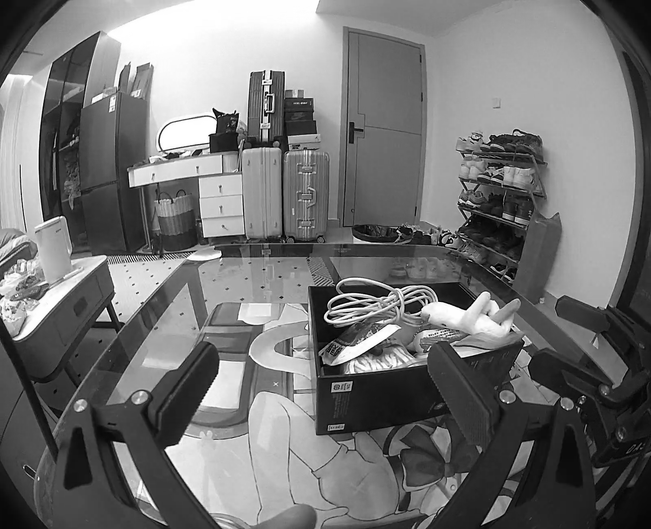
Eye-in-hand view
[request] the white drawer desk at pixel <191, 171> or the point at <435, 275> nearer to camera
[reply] the point at <435, 275>
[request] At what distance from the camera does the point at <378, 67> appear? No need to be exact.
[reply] 1.85 m
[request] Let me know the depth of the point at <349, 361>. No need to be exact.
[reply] 0.18 m
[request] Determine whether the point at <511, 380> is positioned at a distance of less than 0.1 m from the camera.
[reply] no
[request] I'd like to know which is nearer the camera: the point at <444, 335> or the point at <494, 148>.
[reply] the point at <444, 335>
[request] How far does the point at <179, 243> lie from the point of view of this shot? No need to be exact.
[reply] 1.79 m
